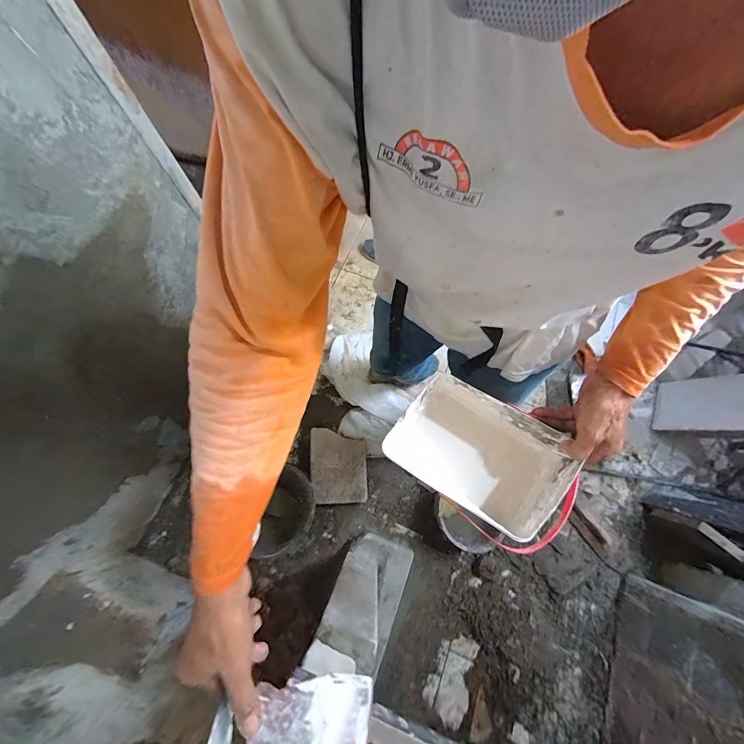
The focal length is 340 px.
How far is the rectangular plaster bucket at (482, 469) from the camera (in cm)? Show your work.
Opposite edges: (411, 403), (558, 509)
Real size ≈ 29.3 cm
Apparent size = √((558 - 411)² + (509 - 403)²) = 181 px
Depth = focal length × real size / apparent size = 340 × 29.3 / 181 = 55.0 cm
